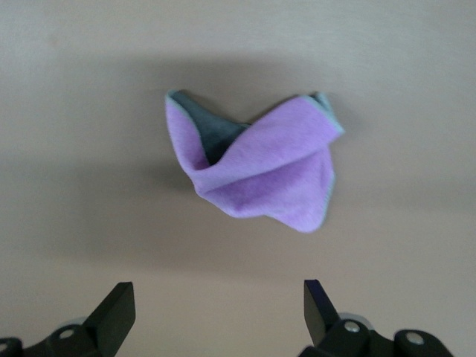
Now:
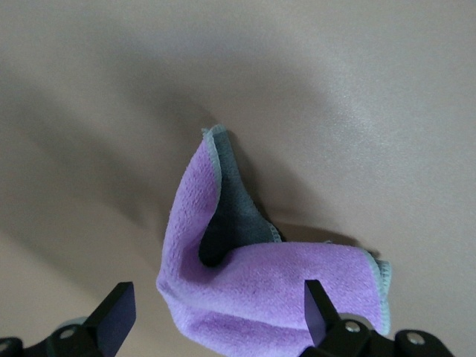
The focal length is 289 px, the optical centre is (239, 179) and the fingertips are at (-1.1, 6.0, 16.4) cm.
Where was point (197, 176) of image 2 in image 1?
[174, 120]
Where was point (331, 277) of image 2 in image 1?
[286, 122]
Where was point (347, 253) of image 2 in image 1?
[289, 104]
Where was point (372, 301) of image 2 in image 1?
[319, 118]
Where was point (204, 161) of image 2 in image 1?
[173, 110]
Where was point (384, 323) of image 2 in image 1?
[335, 125]
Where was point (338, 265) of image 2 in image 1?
[287, 113]
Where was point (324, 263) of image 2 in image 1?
[278, 118]
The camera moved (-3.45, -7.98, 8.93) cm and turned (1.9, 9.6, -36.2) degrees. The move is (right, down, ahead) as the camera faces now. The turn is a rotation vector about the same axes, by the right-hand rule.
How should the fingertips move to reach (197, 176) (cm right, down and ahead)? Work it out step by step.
Match in image 1: (174, 120)
Lens distortion: small
Corrected for the turn = (174, 120) rotated by (-1.9, -9.6, 36.2) degrees = (172, 84)
Shift in y = 84 - 176 = -92 px
Pixels from centre = 84 - 179 = -95 px
Depth = (focal length * move down - pixels from centre * move ahead) / shift = (289 * (-7.98) - (-95) * 8.93) / (-92) = (-2306.22 - (-848.35)) / (-92) = -1457.87 / (-92) = 15.8 cm
Right of the camera = (x - centre x) * depth / focal length = (197 - 239) * 15.8 / 289 = -2.3 cm
Down from the camera = (y - centre y) * depth / focal length = (176 - 179) * 15.8 / 289 = -0.2 cm
Offset = (right, down, depth) - fingertips = (-2.3, -0.2, 15.8) - (-1.1, 6.0, 16.4) = (-1.2, -6.2, -0.6) cm
Between the fingers? no
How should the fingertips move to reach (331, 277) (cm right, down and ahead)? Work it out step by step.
Match in image 1: (286, 122)
Lens distortion: small
Corrected for the turn = (286, 122) rotated by (-1.9, -9.6, 36.2) degrees = (261, 156)
Shift in y = 156 - 277 = -121 px
Pixels from centre = 156 - 179 = -23 px
Depth = (focal length * move down - pixels from centre * move ahead) / shift = (289 * (-7.98) - (-23) * 8.93) / (-121) = (-2306.22 - (-205.39)) / (-121) = -2100.83 / (-121) = 17.4 cm
Right of the camera = (x - centre x) * depth / focal length = (331 - 239) * 17.4 / 289 = 5.5 cm
Down from the camera = (y - centre y) * depth / focal length = (277 - 179) * 17.4 / 289 = 5.9 cm
Offset = (right, down, depth) - fingertips = (5.5, 5.9, 17.4) - (-1.1, 6.0, 16.4) = (6.6, -0.1, 1.0) cm
Between the fingers? no
